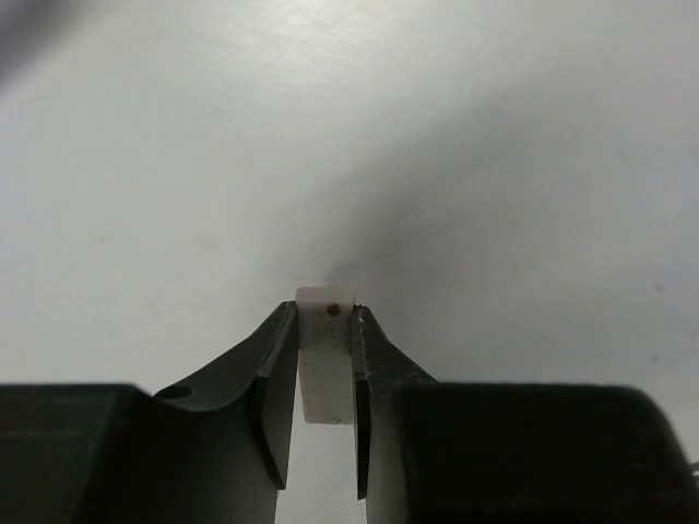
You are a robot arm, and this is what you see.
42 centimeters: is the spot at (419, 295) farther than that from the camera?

No.

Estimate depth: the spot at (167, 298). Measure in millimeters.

The camera is 197 millimeters from the spot at (167, 298).

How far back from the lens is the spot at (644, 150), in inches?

About 6.0 inches.

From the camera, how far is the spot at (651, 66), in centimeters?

Roughly 14.3 centimeters.

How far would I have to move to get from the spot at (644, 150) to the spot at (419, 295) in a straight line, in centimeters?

Somewhere around 9.8 centimeters.

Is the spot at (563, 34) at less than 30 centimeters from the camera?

Yes.

